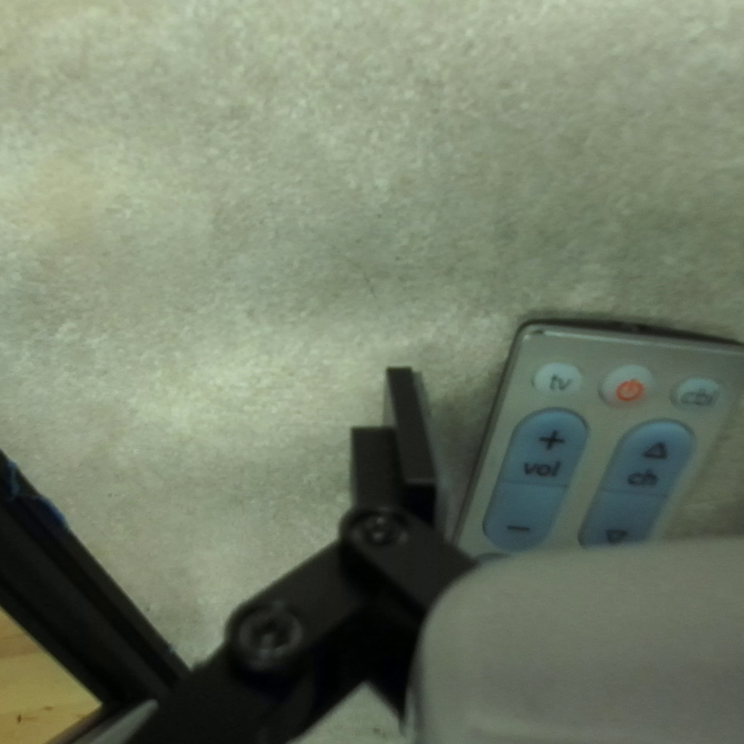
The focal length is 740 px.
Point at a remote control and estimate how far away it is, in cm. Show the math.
Location: (615, 441)
Opposite edges: (490, 416), (694, 475)
Span in pixels = √((694 − 490)² + (475 − 416)²) = 212 px
Actual span ≈ 4.8 cm
Distance = focal length × actual span / span in pixels = 740 × 4.8 / 212 = 16.8 cm
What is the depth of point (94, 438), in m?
0.190
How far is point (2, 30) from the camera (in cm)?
12.8
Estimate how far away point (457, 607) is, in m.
0.078
